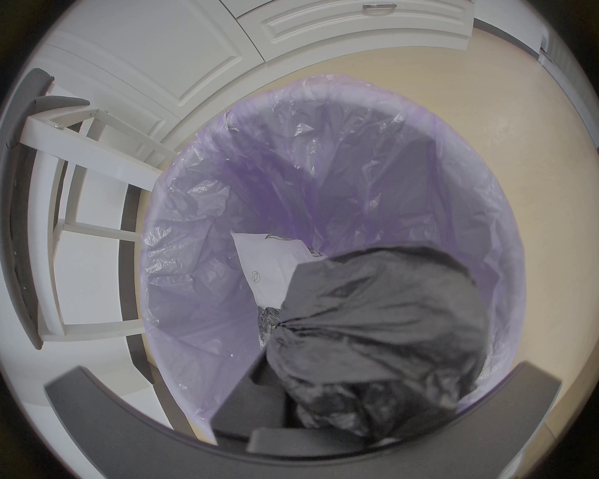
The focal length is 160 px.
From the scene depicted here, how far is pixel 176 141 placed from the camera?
0.575m
